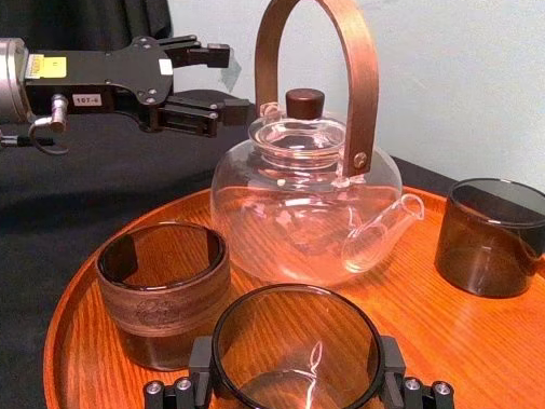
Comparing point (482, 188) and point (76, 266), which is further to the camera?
point (76, 266)

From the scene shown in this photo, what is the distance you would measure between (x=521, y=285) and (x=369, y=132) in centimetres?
15.1

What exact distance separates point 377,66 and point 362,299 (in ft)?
0.50

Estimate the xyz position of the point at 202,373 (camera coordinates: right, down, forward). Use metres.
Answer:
(-0.027, 0.064, 0.158)

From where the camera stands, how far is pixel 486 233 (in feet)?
0.90

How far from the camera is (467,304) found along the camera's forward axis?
0.28 metres

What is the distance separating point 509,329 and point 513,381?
42 millimetres

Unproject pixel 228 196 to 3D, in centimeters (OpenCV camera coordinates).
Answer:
(-3.1, -0.5, 29.6)

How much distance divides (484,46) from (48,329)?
0.45 meters

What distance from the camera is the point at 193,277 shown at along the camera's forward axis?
0.710ft

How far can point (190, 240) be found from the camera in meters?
0.27

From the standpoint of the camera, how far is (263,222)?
28.0 centimetres

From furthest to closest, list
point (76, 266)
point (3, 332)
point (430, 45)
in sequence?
point (430, 45) > point (76, 266) > point (3, 332)

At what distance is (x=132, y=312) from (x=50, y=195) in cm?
30.3

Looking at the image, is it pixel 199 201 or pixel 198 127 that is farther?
pixel 199 201

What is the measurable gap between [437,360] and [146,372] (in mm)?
167

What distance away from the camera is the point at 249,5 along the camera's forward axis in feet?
2.35

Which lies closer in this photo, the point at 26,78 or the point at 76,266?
the point at 26,78

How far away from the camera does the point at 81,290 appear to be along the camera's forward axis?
0.29 meters

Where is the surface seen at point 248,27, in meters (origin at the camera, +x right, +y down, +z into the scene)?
(-0.040, -0.302, 0.738)

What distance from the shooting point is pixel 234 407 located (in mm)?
152

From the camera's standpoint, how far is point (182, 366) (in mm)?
236

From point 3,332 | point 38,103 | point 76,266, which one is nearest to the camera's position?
point 3,332
